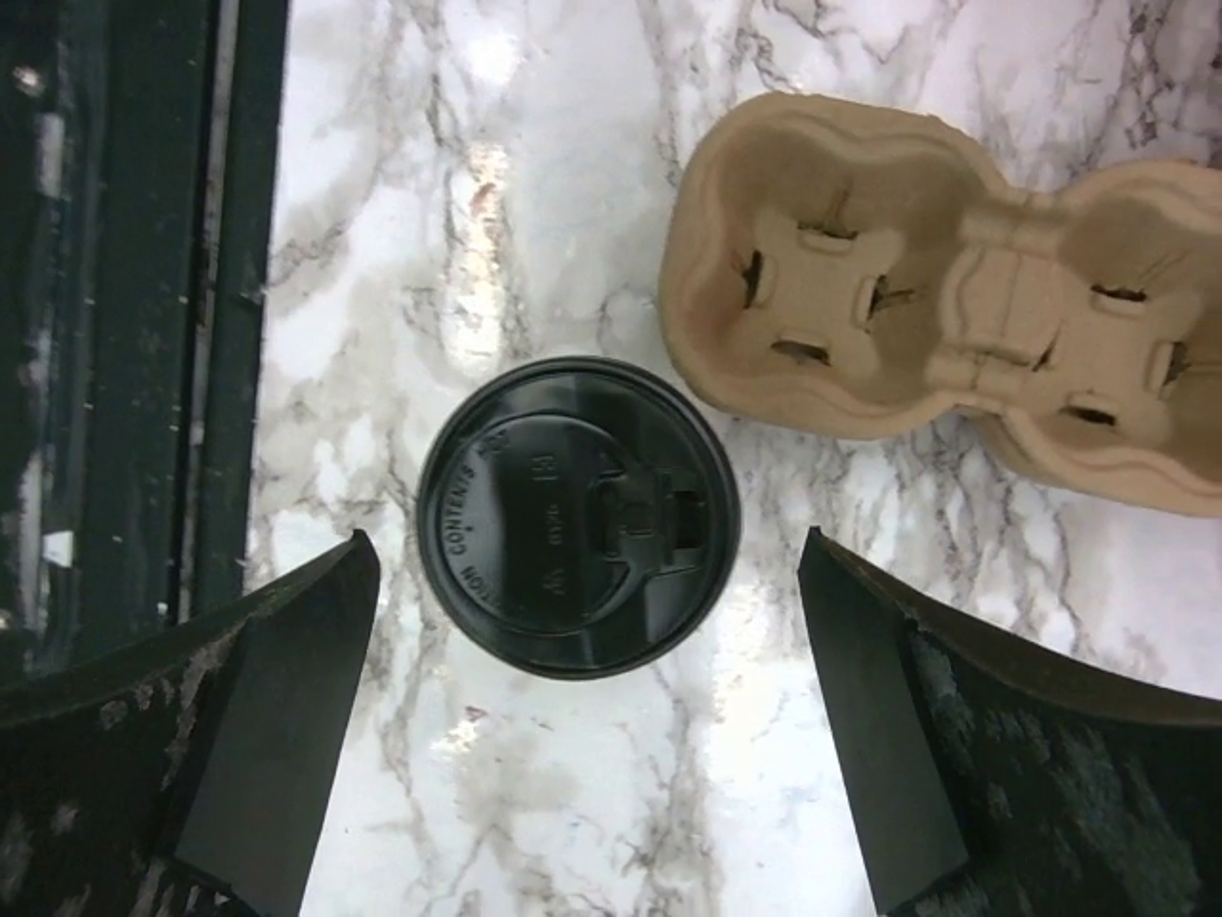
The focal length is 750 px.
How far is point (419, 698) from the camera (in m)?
0.326
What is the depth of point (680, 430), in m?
0.202
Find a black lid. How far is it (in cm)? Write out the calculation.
Position in the image: (579, 514)
Endpoints: (505, 375), (648, 660)
Span in pixels = √((648 - 505)² + (660 - 375)²) = 319 px
Physical span ≈ 8.5 cm
Distance from the camera = focal length × physical span / span in pixels = 750 × 8.5 / 319 = 20.0 cm
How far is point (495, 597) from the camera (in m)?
0.201
